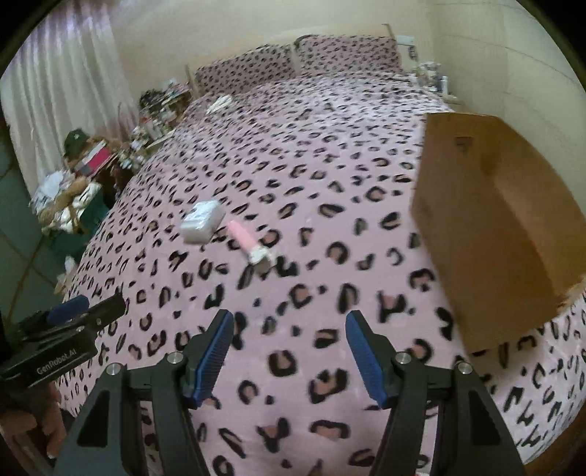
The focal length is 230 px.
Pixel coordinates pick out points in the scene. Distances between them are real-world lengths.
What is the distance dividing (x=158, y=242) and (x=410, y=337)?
467 millimetres

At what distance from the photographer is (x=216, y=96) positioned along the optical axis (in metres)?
1.162

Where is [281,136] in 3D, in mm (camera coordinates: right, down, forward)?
(-18, -319, 566)

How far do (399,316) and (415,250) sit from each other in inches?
3.82

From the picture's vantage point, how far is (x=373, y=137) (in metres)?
0.474

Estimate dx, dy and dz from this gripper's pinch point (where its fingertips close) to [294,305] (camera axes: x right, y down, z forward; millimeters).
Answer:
(7, 30, 144)

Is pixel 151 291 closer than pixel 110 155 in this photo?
Yes

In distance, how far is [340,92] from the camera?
0.819m

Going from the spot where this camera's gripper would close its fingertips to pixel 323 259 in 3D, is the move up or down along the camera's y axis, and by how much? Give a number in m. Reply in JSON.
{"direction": "up", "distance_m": 0.026}

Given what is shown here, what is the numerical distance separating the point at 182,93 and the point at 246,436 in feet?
6.878

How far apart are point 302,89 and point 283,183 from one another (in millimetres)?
892

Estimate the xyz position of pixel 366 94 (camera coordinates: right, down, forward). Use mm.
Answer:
(331, -666, 735)

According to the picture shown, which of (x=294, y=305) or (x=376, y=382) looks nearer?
(x=376, y=382)

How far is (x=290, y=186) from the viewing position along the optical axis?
16.26 inches

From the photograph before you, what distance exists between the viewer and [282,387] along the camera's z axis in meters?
0.221

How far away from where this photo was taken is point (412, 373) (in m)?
0.066

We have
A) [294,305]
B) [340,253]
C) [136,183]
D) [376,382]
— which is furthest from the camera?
[136,183]

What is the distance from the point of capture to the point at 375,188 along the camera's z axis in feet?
1.150

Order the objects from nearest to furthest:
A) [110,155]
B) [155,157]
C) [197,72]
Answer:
[155,157], [110,155], [197,72]

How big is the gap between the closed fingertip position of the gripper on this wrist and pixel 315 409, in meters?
0.154

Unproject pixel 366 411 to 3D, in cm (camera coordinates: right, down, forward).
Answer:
(8.3, 16.9, 18.4)

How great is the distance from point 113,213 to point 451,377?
33.96 inches

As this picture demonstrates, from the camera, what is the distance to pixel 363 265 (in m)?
0.279

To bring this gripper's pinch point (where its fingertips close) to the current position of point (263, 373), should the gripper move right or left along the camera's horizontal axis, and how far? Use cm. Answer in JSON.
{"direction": "left", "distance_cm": 3.1}

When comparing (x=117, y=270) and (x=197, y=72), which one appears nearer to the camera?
(x=117, y=270)

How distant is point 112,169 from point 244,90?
1.088 m

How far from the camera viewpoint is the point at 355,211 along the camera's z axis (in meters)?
0.331
